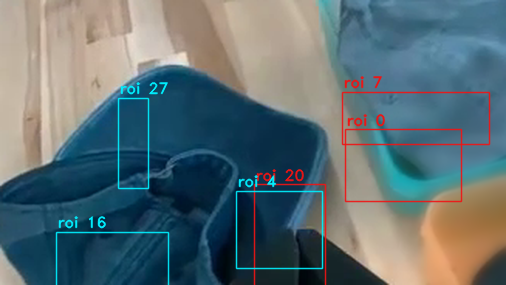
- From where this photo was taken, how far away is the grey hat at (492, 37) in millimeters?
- That's 296mm.
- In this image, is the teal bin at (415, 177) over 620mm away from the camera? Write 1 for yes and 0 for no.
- 0
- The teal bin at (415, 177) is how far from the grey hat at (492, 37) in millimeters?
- They're about 94mm apart.
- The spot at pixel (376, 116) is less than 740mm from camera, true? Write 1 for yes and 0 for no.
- 1
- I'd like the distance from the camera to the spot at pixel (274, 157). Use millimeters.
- About 363mm from the camera.
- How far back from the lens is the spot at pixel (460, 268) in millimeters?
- Looks like 312mm.
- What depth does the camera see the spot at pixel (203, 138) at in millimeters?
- Around 381mm.
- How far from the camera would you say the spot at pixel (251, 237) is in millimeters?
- Around 313mm.
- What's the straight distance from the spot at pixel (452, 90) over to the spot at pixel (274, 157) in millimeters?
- About 128mm apart.
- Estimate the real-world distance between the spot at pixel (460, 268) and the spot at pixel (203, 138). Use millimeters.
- Roughly 200mm.
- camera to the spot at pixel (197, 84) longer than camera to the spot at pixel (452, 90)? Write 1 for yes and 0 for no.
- 1
